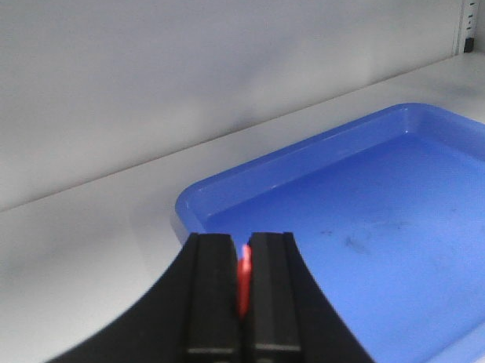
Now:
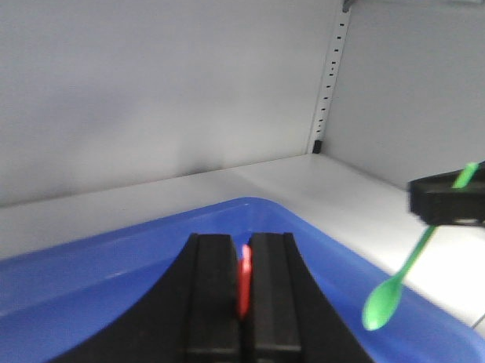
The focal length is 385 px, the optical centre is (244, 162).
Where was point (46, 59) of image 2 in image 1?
[223, 21]
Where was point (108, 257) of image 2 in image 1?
[299, 161]
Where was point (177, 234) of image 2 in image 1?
[346, 140]
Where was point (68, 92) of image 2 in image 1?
[241, 44]
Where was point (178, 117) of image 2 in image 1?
[326, 44]
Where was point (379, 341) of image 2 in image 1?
out of view
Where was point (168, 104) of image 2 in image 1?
[316, 35]
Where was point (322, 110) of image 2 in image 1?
[471, 4]
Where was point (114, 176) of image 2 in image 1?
[282, 106]
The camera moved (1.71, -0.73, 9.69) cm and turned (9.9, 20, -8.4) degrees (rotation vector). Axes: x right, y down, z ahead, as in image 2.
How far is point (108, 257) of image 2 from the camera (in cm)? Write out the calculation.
In image 1: (299, 161)
Lens distortion: small
Without the rotation = (299, 161) rotated by (-9.9, -20, 8.4) degrees = (157, 227)
Disparity in x = 157 − 108 = 49 px
Pixels from centre = 157 − 244 = -87 px
Depth = (focal length × move right − pixels from centre × move ahead) ÷ disparity = (385 × 1.71 − (-87) × 9.69) ÷ 49 = (658.35 − (-843.03)) ÷ 49 = 1501.38 ÷ 49 = 30.6 cm
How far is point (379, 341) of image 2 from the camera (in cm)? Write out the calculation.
In image 1: out of view, so can't triangulate
Depth by eye ≈ 29.7 cm
